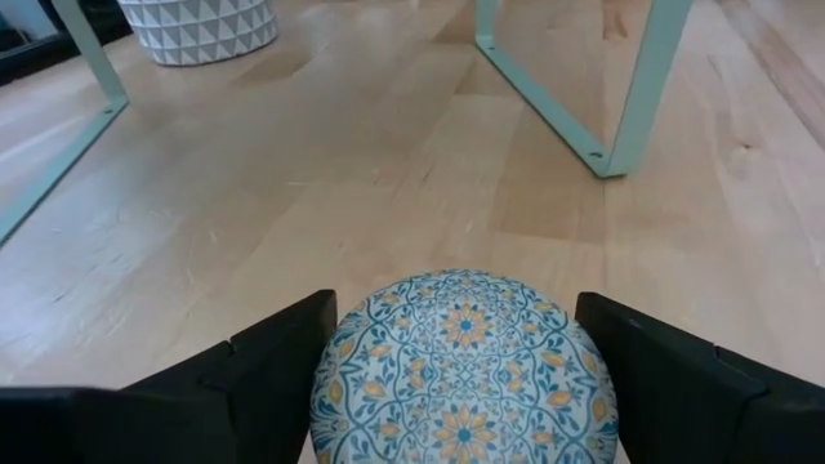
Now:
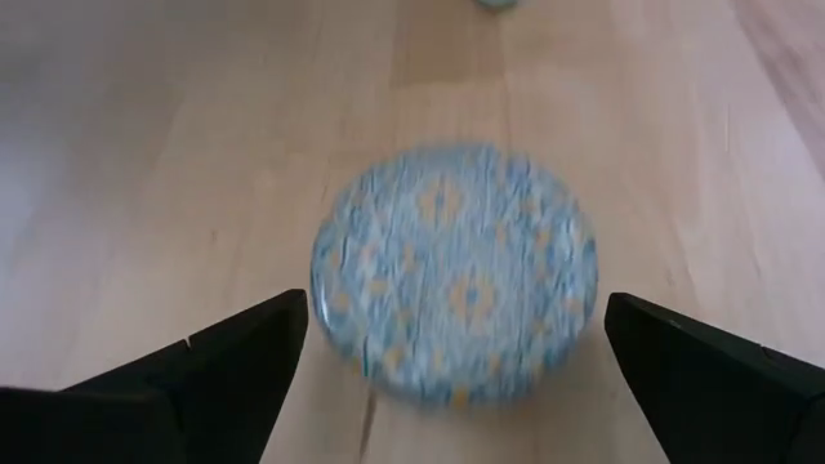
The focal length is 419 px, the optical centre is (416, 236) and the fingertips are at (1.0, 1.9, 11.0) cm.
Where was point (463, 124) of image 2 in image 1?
[557, 277]
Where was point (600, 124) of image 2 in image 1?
[713, 316]
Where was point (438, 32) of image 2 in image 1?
[544, 188]
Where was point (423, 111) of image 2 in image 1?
[517, 258]
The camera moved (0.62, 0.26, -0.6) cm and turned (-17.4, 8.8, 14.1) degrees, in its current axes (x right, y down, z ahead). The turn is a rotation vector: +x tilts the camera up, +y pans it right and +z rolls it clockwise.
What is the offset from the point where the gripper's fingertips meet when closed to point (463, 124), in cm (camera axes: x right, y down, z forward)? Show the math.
In image 1: (557, 277)
Lens distortion: small
Corrected for the turn = (557, 277) rotated by (17.4, -8.8, -14.1) degrees = (481, 123)
Disparity in x = 481 - 463 = 18 px
Pixels from centre = 481 - 416 = 65 px
Depth = (focal length * move right - pixels from centre * move ahead) / disparity = (419 * 0.62 - 65 * (-0.6)) / 18 = (259.78 - (-39)) / 18 = 298.78 / 18 = 16.6 cm
Right of the camera = (x - centre x) * depth / focal length = (463 - 416) * 16.6 / 419 = 1.9 cm
Down from the camera = (y - centre y) * depth / focal length = (124 - 236) * 16.6 / 419 = -4.4 cm
From the fingertips = (right, down, depth) - fingertips = (1.9, -4.4, 16.6) - (1.0, 1.9, 11.0) = (0.9, -6.3, 5.6) cm
Would closing now pinch that exact spot? no
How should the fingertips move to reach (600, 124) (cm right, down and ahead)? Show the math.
In image 1: (713, 316)
Lens distortion: small, but the shift is too small to rely on once the turn is undone
Depth ≈ 15.1 cm
Right of the camera = (x - centre x) * depth / focal length = (600 - 416) * 15.1 / 419 = 6.6 cm
Down from the camera = (y - centre y) * depth / focal length = (124 - 236) * 15.1 / 419 = -4.0 cm
From the fingertips = (right, down, depth) - fingertips = (6.6, -4.0, 15.1) - (1.0, 1.9, 11.0) = (5.6, -5.9, 4.1) cm
Would closing now pinch that exact spot? no
